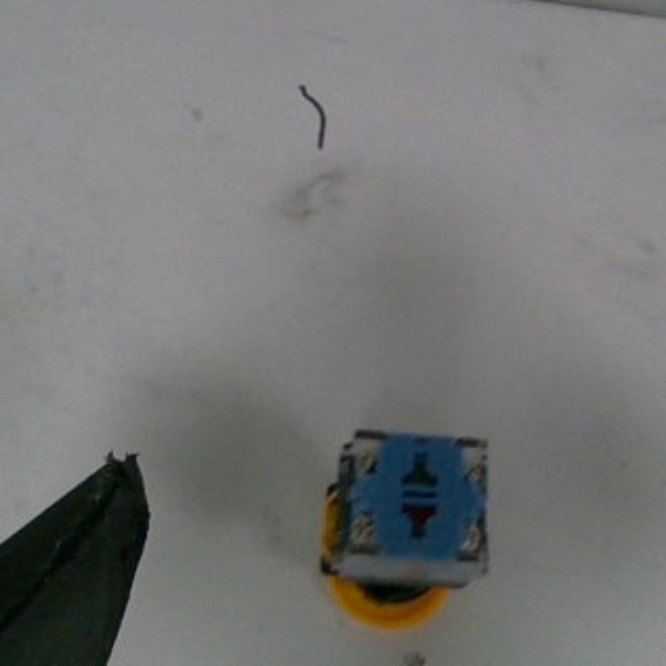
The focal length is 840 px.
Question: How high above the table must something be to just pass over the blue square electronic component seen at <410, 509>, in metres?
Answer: 0.072 meters

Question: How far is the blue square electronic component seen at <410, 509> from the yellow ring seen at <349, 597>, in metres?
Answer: 0.060 meters

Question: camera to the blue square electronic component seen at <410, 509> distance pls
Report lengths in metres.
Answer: 0.192 meters

